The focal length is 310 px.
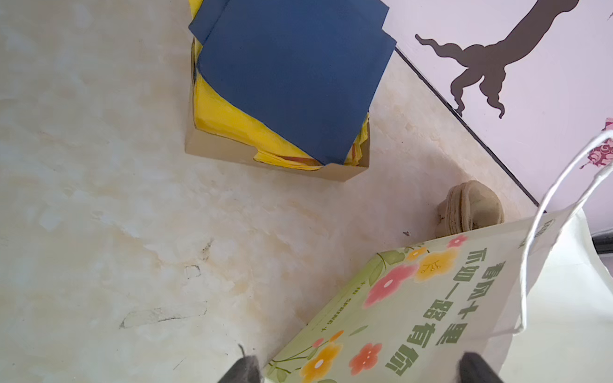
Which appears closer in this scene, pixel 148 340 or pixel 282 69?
pixel 148 340

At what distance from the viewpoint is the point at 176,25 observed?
15.31 inches

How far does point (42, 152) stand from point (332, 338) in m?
0.29

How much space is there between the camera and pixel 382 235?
454mm

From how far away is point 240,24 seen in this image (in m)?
0.36

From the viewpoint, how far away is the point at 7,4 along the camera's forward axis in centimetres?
32.4

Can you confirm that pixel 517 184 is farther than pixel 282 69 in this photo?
Yes

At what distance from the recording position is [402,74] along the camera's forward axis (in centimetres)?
56.4

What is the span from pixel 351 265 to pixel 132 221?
251 millimetres

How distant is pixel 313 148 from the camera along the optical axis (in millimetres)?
387

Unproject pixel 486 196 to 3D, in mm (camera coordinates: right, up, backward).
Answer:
(300, -8, -476)

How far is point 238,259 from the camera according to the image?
356 mm

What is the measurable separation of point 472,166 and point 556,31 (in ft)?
0.84

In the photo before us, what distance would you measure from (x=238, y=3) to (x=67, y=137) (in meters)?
0.21

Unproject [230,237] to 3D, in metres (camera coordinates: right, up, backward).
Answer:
(-0.078, -0.047, -0.358)

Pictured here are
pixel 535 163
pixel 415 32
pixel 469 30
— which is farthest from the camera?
pixel 535 163

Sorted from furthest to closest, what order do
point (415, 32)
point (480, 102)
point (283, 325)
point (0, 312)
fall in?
1. point (480, 102)
2. point (415, 32)
3. point (283, 325)
4. point (0, 312)

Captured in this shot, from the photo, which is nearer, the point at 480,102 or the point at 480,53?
the point at 480,53

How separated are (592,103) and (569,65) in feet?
0.32

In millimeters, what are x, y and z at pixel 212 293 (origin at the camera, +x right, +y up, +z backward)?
(-92, -97, -336)

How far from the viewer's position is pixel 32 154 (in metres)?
0.30

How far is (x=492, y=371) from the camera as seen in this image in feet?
0.24

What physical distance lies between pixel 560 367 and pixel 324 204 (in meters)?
0.29
